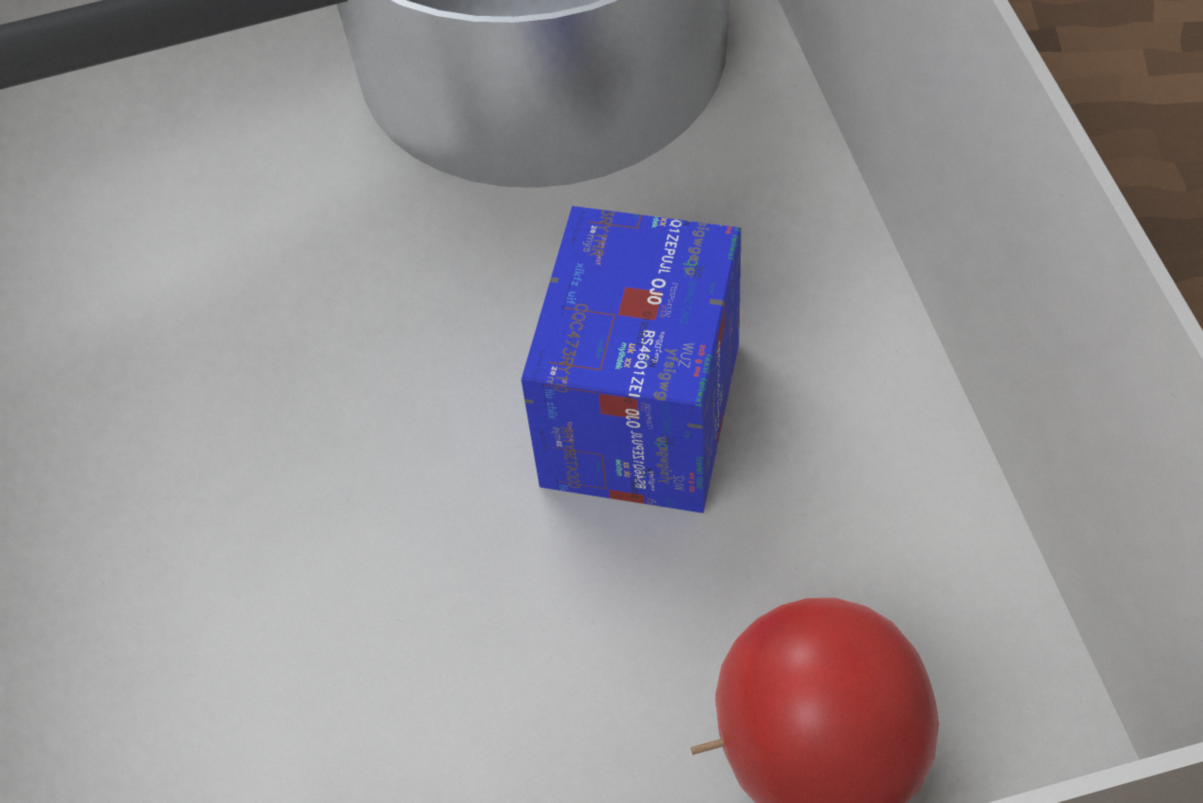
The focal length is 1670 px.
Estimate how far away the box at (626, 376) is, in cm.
60.0
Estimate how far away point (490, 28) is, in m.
0.620
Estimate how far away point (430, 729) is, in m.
0.563
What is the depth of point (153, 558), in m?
0.607
